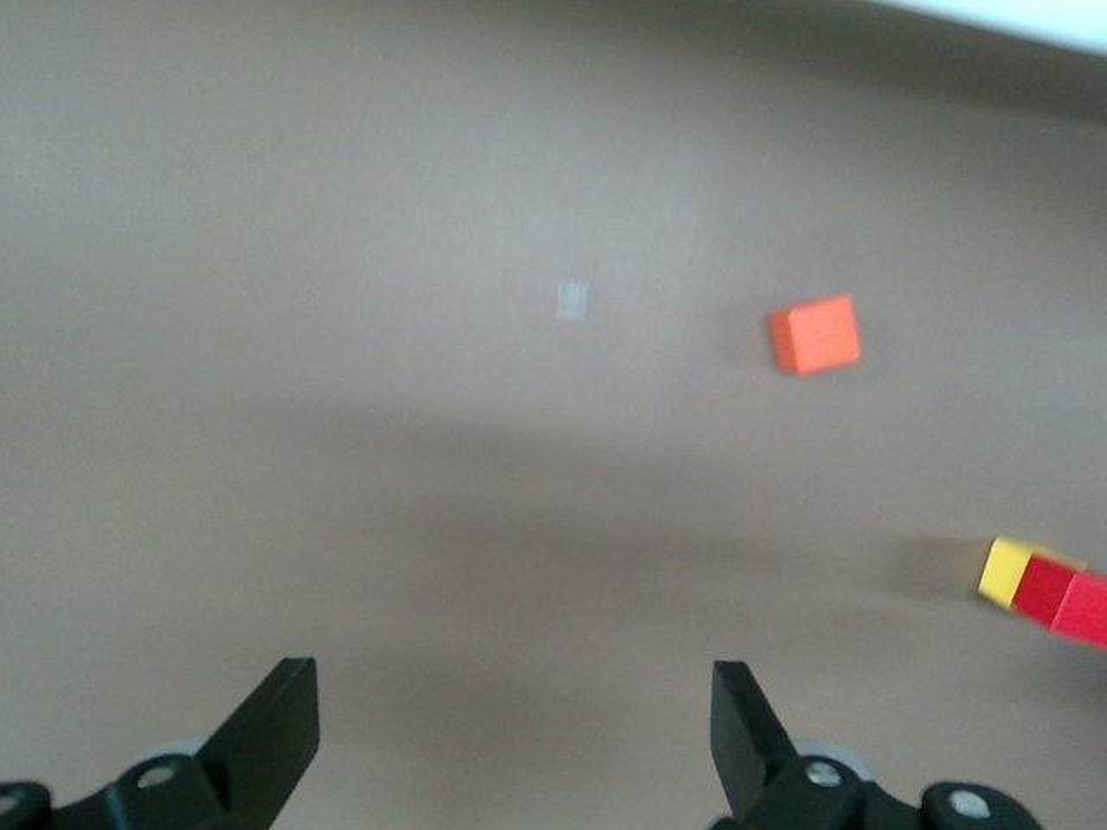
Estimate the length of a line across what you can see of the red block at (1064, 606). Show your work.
Physical size ≈ 4.9 cm
Edges: (1056, 631), (1077, 570)
Size in pixels = √((1077 − 1056)² + (631 − 570)²) = 65 px
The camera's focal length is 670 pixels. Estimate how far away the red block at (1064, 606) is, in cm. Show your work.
Depth = focal length × physical size / size in pixels = 670 × 4.9 / 65 = 50.5 cm
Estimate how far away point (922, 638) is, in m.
0.605
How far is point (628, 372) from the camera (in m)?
0.568
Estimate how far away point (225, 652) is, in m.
0.602
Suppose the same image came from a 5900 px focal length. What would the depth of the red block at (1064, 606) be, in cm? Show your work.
Depth = focal length × physical size / size in pixels = 5900 × 4.9 / 65 = 444.8 cm
